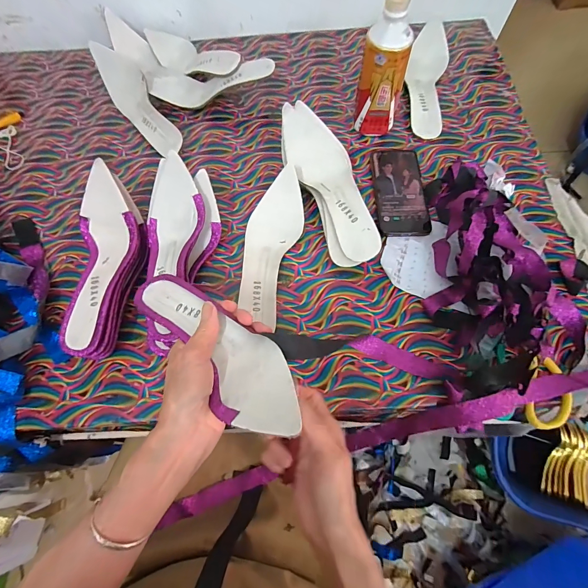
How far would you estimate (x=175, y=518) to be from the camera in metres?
0.435

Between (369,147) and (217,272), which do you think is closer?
(217,272)

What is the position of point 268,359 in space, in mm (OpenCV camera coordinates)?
(-24, 61, 297)

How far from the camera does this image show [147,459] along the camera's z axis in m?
0.264

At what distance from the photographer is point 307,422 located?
11.82 inches

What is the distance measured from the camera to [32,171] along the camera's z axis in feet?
1.846

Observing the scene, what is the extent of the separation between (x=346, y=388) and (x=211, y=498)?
26.0 centimetres

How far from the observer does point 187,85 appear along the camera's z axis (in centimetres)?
60.2

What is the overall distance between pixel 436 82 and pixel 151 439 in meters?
0.738

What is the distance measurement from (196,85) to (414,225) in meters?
0.482

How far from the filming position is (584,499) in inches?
32.30

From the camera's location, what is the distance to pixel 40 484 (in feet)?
1.827

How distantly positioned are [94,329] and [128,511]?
218mm

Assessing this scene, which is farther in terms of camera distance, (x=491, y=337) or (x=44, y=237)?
(x=44, y=237)

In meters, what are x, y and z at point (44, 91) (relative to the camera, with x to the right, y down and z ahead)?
(-0.505, -0.410, 0.647)

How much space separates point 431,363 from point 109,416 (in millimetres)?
410

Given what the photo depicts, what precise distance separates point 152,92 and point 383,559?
4.143 ft

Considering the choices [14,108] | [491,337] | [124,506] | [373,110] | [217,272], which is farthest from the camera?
[14,108]

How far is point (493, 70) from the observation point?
0.630m

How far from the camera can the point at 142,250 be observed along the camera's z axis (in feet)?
1.538

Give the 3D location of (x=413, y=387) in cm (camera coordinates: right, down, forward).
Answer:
(14.8, 11.6, 39.7)

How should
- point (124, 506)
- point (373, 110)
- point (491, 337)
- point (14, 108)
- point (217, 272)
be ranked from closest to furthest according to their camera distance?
point (124, 506) < point (491, 337) < point (217, 272) < point (373, 110) < point (14, 108)
